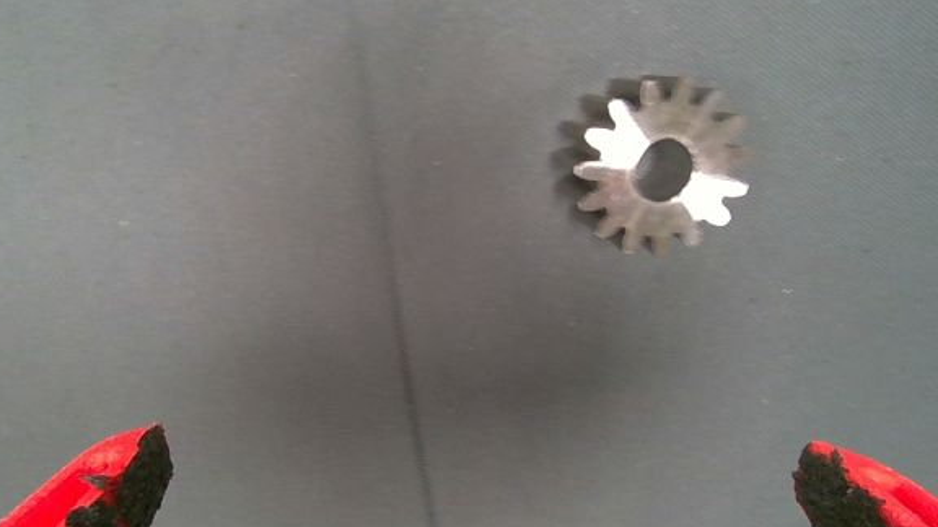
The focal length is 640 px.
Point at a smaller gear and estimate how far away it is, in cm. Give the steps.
Position in the image: (671, 122)
Opposite edges: (656, 79), (664, 252)
Apparent size = sqrt((664 - 656)^2 + (252 - 79)^2) = 173 px
Actual size ≈ 4.2 cm
Distance from the camera = focal length * actual size / apparent size = 640 * 4.2 / 173 = 15.5 cm
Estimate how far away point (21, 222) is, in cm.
17.7
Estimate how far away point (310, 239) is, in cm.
18.3
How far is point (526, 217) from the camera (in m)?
0.185
